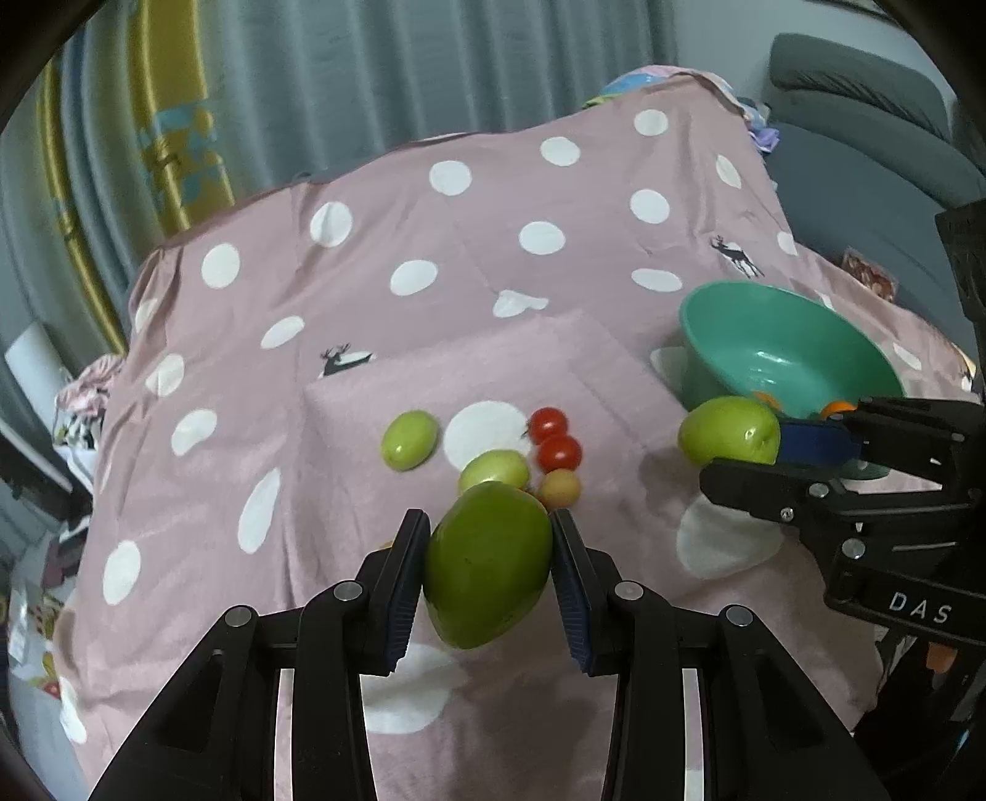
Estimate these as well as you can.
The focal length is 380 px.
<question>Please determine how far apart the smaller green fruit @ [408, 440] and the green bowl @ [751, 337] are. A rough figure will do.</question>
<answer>About 32 cm.</answer>
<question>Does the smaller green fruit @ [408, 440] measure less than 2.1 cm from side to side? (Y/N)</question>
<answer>N.</answer>
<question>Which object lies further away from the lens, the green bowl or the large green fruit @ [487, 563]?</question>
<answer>The green bowl.</answer>
